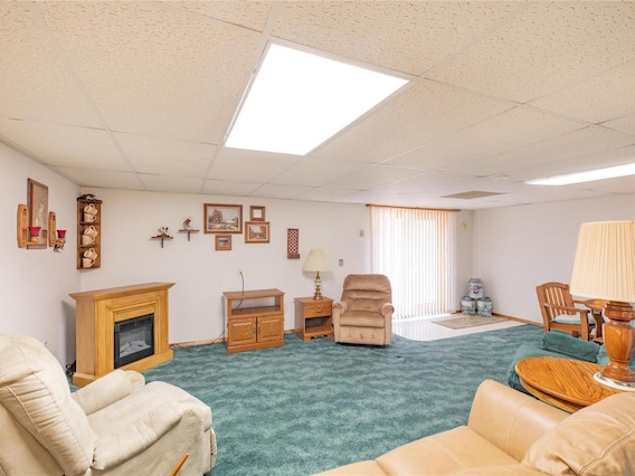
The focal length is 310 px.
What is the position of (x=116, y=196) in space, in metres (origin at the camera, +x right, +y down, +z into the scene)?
(-2.65, -0.56, 4.21)

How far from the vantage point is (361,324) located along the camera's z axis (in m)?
4.39

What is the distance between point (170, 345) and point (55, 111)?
360cm

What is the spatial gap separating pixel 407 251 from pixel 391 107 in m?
4.82

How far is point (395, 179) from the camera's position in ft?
11.2

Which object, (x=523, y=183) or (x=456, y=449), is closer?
(x=456, y=449)

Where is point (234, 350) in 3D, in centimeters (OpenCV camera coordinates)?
(-111, 150, 419)

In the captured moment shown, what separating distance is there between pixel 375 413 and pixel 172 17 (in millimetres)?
2882

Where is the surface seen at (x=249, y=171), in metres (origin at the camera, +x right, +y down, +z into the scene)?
(-0.66, -0.66, 3.10)

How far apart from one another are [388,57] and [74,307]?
14.0 feet

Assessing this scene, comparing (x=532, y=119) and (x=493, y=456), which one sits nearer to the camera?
(x=493, y=456)

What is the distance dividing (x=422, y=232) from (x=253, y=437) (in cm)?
495

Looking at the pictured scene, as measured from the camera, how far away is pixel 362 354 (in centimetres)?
407

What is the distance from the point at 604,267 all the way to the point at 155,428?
235 cm

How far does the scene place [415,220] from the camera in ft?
20.3

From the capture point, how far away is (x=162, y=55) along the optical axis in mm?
1172

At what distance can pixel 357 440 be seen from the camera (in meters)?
2.26

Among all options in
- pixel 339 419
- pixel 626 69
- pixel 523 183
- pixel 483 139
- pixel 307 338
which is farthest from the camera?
pixel 307 338

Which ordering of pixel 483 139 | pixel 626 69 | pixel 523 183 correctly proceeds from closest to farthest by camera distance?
1. pixel 626 69
2. pixel 483 139
3. pixel 523 183

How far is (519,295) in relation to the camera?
5846mm

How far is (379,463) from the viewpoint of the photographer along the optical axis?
4.68 feet

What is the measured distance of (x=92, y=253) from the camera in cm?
395
